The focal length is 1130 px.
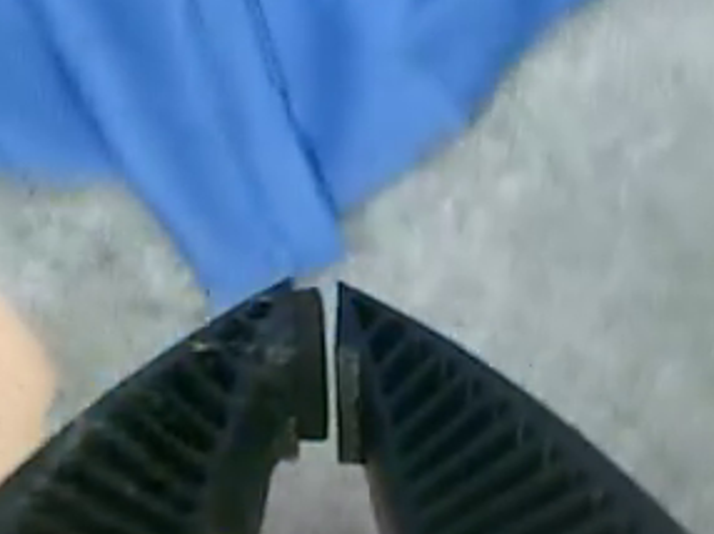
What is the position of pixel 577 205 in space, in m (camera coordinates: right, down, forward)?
(0.053, -0.015, 0.271)

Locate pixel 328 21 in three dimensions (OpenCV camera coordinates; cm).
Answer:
(-0.6, -5.3, 24.2)

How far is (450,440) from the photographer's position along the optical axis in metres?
0.110

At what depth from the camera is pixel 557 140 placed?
26.3 centimetres

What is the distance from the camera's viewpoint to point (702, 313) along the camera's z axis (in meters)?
0.289

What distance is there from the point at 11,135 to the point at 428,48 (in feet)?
0.301

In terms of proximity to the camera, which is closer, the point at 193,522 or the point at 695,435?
the point at 193,522

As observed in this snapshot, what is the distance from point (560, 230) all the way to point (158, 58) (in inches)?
4.09

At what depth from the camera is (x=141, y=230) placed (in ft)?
0.837

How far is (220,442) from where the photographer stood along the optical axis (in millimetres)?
108

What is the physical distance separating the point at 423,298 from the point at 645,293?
5.7 centimetres

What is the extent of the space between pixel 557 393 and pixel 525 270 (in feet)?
0.120

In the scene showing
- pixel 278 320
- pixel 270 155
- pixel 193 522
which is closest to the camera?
pixel 193 522

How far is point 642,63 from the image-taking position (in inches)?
10.18

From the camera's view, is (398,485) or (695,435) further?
(695,435)

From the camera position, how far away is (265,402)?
0.120 meters

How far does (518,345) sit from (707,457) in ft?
0.220

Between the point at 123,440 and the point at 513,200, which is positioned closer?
the point at 123,440

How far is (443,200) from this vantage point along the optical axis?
0.867 feet

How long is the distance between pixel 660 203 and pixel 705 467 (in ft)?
0.262

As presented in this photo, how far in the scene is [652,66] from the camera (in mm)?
259

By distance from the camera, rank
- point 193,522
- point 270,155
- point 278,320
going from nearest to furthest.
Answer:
1. point 193,522
2. point 278,320
3. point 270,155

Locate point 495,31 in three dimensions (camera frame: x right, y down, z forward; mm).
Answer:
(31, -53, 249)
